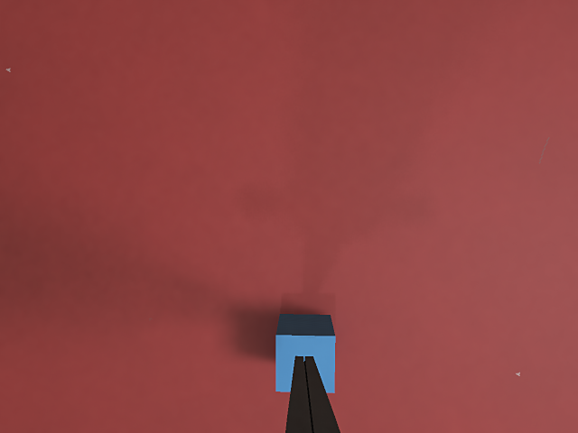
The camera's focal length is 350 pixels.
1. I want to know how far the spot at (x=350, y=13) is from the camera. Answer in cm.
The spot at (x=350, y=13) sits about 19 cm away.
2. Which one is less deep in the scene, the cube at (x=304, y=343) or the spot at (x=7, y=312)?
That would be the cube at (x=304, y=343).
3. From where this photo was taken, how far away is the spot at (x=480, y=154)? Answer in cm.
Maybe 20 cm.
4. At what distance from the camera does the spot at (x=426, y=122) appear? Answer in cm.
The spot at (x=426, y=122) sits about 20 cm away.
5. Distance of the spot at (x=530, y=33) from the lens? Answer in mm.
That's 191 mm.
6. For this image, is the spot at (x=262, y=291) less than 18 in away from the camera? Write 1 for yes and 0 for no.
1
